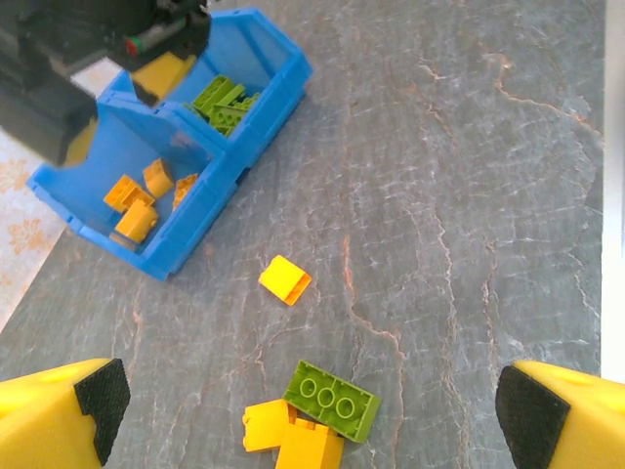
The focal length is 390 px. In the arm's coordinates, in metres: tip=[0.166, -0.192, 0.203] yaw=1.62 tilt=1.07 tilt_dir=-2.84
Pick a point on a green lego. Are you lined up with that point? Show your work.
Green lego: pixel (324, 396)
Where the gripper would land if lowered vertically: (447, 438)
Offset right in the image ≈ -0.078 m
Offset up in the image ≈ 0.029 m
Image right, in the arm's axes = (cos(yaw), sin(yaw)) = (cos(1.62), sin(1.62)) = (-0.049, 0.999)
Image up, in the arm's axes = (-sin(yaw), cos(yaw)) = (-0.999, -0.049)
Move = offset right × image right + offset up × image up = -0.078 × (-0.049, 0.999) + 0.029 × (-0.999, -0.049) = (-0.025, -0.079) m
New position = tip + move = (0.166, -0.192) + (-0.025, -0.079) = (0.141, -0.271) m
Length of the move = √((-0.025)² + (-0.079)²) = 0.083 m
Lined up (within 0.02 m)? 0.083 ≥ 0.02, so no
